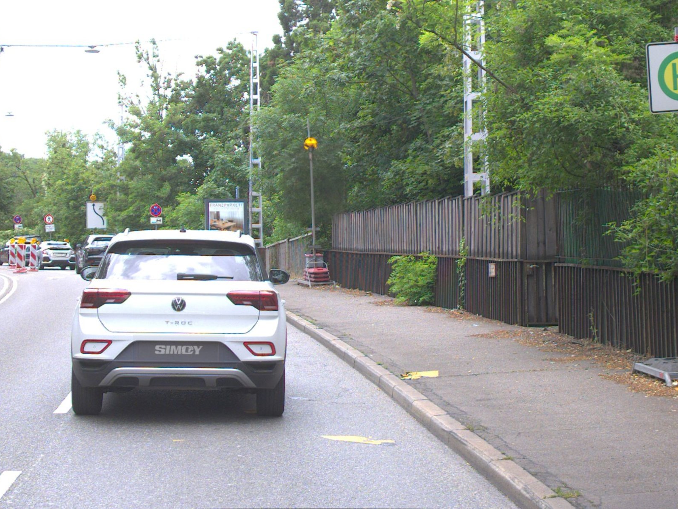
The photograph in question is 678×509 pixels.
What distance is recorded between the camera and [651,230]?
46.7 feet

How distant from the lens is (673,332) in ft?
47.8

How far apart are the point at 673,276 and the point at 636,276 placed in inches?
57.5

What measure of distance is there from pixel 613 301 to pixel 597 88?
8.85 ft

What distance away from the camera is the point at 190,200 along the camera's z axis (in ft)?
260

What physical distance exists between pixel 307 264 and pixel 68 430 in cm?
3445

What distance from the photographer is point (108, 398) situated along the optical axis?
11559 mm

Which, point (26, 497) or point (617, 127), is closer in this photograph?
point (26, 497)

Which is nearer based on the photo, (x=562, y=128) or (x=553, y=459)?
(x=553, y=459)

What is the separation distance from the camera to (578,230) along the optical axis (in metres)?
20.8

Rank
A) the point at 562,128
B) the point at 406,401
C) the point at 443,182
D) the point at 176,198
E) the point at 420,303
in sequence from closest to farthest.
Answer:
the point at 406,401
the point at 562,128
the point at 420,303
the point at 443,182
the point at 176,198

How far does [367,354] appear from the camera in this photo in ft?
58.1

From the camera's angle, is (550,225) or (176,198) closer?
(550,225)

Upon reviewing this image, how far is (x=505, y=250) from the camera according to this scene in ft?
74.0

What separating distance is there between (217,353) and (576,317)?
818cm

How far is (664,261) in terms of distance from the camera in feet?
48.4

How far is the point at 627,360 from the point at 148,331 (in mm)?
6166

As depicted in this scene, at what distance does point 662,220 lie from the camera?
45.8 feet

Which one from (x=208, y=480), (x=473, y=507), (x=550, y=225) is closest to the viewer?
(x=473, y=507)

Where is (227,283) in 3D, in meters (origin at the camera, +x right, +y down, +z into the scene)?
(-0.86, 0.22, 11.17)

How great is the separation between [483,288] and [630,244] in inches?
382

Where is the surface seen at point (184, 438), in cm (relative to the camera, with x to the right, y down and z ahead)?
(-117, 138, 1092)

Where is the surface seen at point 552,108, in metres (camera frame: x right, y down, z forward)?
(2.33, -1.58, 15.88)
